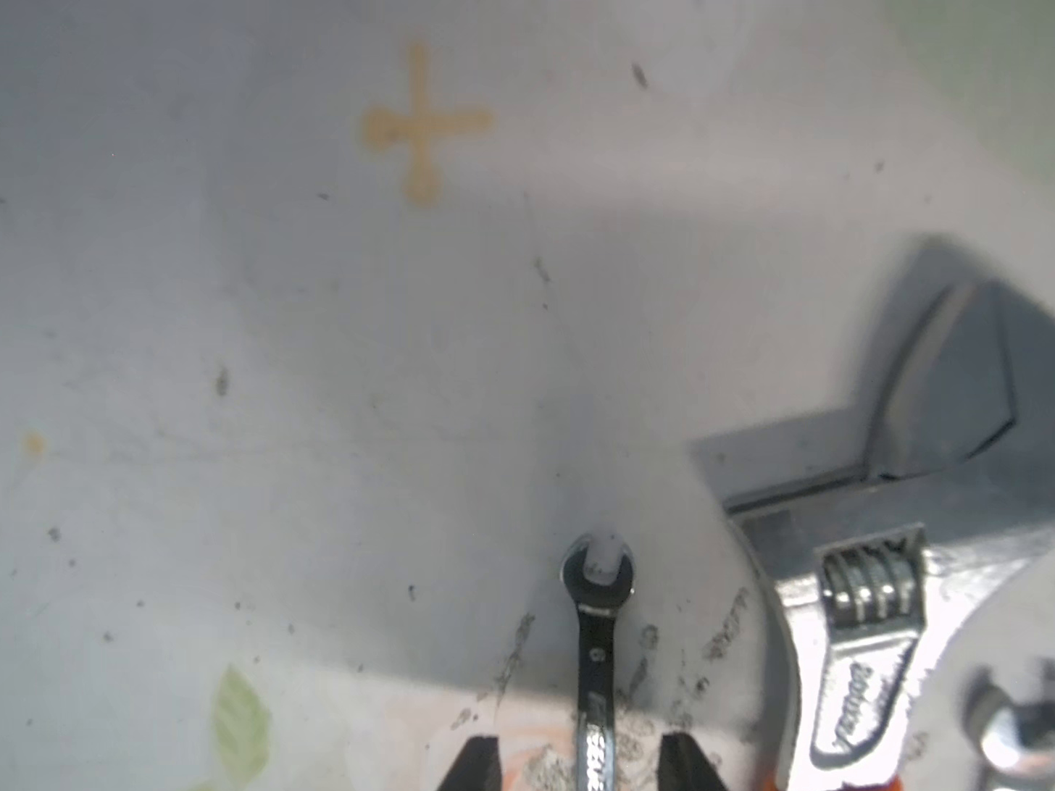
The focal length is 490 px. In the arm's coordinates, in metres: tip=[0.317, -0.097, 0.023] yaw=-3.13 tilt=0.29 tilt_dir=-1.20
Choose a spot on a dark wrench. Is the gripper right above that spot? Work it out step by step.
Dark wrench: at (595, 599)
Where the gripper would land: (584, 698)
Gap right in the picture: about 0.002 m
Gap up in the picture: about 0.023 m
Picture right, in the arm's axes = (cos(yaw), sin(yaw)) = (cos(-3.13), sin(-3.13)) = (-1.000, -0.012)
Picture up, in the arm's axes = (-sin(yaw), cos(yaw)) = (0.012, -1.000)
Move = gap right * picture right + gap up * picture up = 0.002 * (-1.000, -0.012) + 0.023 * (0.012, -1.000) = (-0.002, -0.023) m
New position = tip + move = (0.317, -0.097) + (-0.002, -0.023) = (0.315, -0.120) m
Distance to move = sqrt((-0.002)^2 + (-0.023)^2) = 0.023 m
Lined up (within 0.02 m)? 0.023 >= 0.02, so no
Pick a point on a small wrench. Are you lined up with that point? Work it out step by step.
Small wrench: at (1040, 740)
Where the gripper would land: (584, 698)
Gap right in the picture: about 0.091 m
Gap up in the picture: about -0.001 m
Picture right, in the arm's axes = (cos(yaw), sin(yaw)) = (cos(-3.13), sin(-3.13)) = (-1.000, -0.012)
Picture up, in the arm's axes = (-sin(yaw), cos(yaw)) = (0.012, -1.000)
Move = gap right * picture right + gap up * picture up = 0.091 * (-1.000, -0.012) + (-0.001) * (0.012, -1.000) = (-0.091, 0.000) m
New position = tip + move = (0.317, -0.097) + (-0.091, 0.000) = (0.226, -0.097) m
Distance to move = sqrt((-0.091)^2 + 0.000^2) = 0.091 m
Lined up (within 0.02 m)? 0.091 >= 0.02, so no
